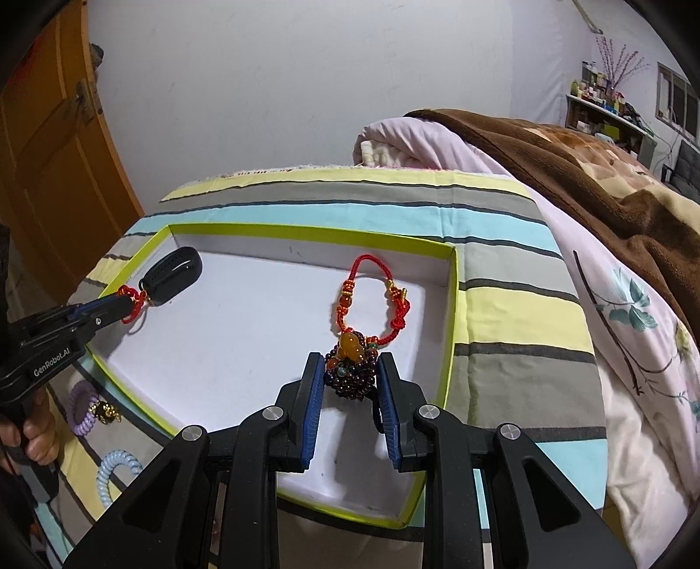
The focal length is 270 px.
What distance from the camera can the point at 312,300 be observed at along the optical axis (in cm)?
17.8

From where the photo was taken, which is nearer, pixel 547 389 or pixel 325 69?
pixel 547 389

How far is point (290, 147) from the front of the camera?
1.088 metres

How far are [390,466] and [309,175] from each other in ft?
1.075

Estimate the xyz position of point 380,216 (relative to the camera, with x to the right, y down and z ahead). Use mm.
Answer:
(30, -70, 239)

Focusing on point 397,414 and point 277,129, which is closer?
point 397,414

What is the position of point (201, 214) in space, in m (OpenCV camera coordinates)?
(-0.190, -0.102, 0.300)

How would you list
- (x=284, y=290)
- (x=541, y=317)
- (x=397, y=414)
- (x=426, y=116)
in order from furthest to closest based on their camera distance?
(x=426, y=116), (x=284, y=290), (x=541, y=317), (x=397, y=414)

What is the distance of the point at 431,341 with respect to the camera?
0.480 feet

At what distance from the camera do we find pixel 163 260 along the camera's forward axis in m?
0.212

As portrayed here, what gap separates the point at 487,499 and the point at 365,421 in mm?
74

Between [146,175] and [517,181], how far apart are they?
1426mm

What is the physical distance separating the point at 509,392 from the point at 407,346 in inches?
2.49

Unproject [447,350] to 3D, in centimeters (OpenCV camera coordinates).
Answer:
(4.5, 2.6, 11.4)

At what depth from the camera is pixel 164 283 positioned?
7.36 inches

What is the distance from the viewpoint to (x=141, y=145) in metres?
0.825

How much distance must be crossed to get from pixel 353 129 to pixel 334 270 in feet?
3.847

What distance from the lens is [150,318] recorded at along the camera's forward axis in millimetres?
184

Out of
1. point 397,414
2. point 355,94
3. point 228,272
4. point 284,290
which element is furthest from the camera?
point 355,94

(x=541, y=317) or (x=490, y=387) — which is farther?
(x=541, y=317)

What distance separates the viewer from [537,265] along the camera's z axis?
0.571 feet

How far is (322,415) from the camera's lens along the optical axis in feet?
0.411

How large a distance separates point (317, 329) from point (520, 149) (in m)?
0.504
